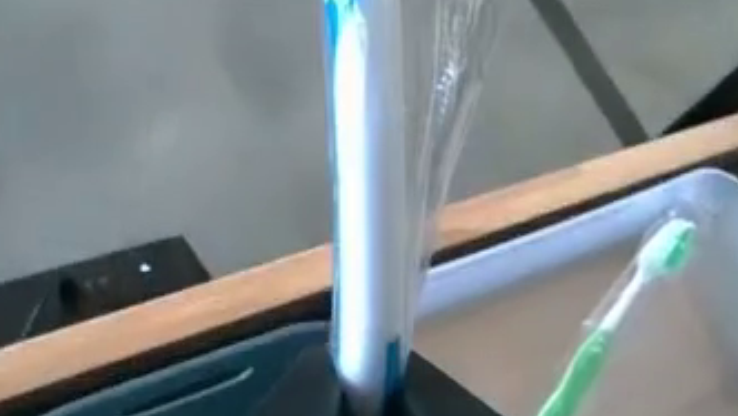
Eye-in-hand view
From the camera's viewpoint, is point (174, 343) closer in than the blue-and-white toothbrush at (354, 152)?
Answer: No.
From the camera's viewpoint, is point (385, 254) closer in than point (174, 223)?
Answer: Yes.
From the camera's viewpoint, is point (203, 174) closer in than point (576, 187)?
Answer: No.
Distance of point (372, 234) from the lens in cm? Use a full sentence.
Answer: The depth at point (372, 234) is 9.2cm.
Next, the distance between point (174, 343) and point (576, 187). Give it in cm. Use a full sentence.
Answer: The distance from point (174, 343) to point (576, 187) is 21.7cm.
